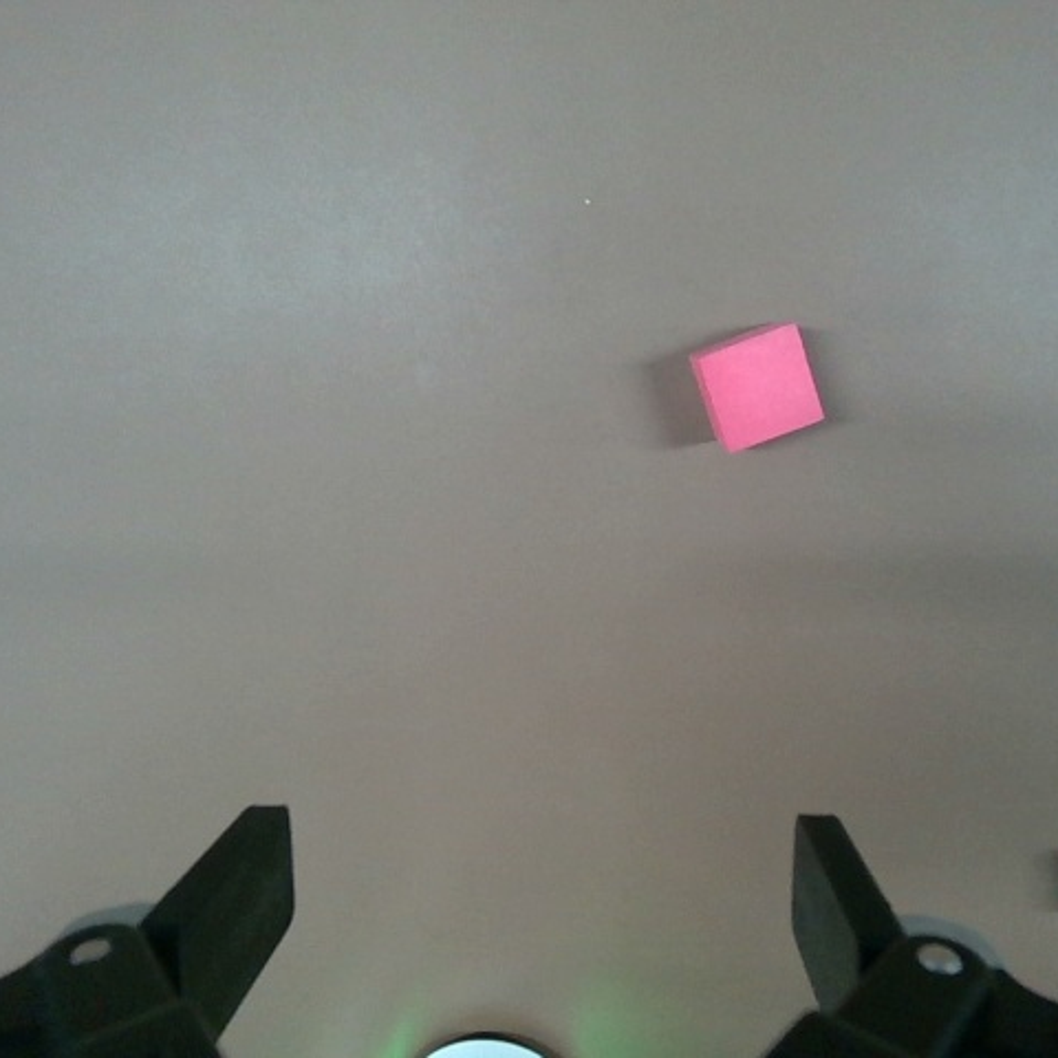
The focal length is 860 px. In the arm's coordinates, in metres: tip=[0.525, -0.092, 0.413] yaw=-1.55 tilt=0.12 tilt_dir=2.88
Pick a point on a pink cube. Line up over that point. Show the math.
Pink cube: pixel (754, 375)
Spot straight below the gripper: (603, 502)
Offset right in the image ≈ 0.092 m
Offset up in the image ≈ 0.084 m
Image right, in the arm's axes = (cos(yaw), sin(yaw)) = (cos(-1.55), sin(-1.55)) = (0.021, -1.000)
Image up, in the arm's axes = (-sin(yaw), cos(yaw)) = (1.000, 0.021)
Move = offset right × image right + offset up × image up = 0.092 × (0.021, -1.000) + 0.084 × (1.000, 0.021) = (0.086, -0.090) m
New position = tip + move = (0.525, -0.092) + (0.086, -0.090) = (0.611, -0.182) m
Distance to move = √(0.086² + (-0.090)²) = 0.124 m
Lined up already (within 0.02 m)? 0.124 ≥ 0.02, so no
